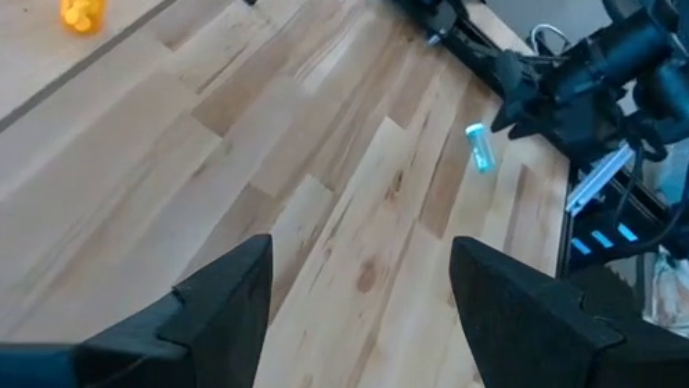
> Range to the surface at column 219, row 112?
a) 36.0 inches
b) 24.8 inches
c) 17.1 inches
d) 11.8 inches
c) 17.1 inches
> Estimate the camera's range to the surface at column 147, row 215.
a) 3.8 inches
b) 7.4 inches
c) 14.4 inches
c) 14.4 inches
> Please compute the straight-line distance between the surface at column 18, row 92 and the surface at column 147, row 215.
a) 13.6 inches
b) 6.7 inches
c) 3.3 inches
b) 6.7 inches
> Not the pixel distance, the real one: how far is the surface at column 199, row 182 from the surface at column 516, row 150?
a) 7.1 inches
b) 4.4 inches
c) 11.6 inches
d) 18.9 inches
d) 18.9 inches
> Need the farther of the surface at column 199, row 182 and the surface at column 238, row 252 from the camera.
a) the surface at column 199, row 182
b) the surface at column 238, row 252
a) the surface at column 199, row 182
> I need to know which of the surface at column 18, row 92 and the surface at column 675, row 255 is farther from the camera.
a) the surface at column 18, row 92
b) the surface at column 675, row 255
b) the surface at column 675, row 255
